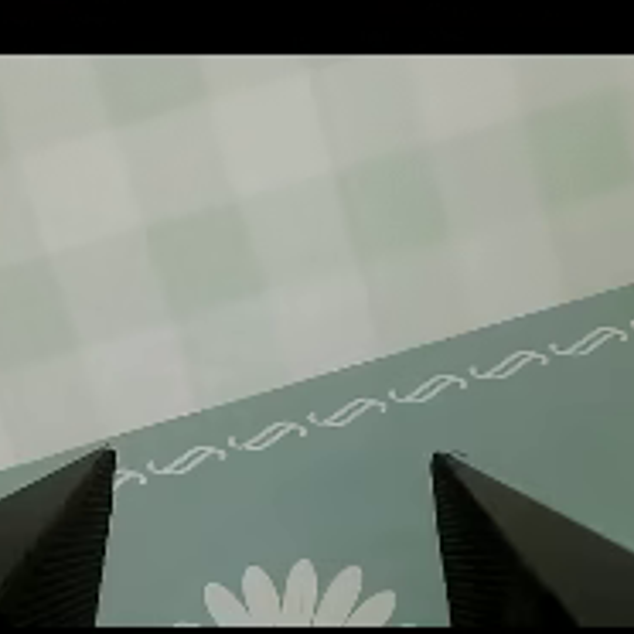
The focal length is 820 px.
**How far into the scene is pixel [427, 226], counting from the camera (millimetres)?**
329

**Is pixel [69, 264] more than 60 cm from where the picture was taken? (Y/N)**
N.

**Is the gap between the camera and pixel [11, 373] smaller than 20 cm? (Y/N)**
N.

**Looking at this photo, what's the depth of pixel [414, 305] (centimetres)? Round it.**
33

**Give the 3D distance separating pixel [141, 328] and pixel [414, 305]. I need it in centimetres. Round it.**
11

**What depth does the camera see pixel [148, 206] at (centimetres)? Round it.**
32

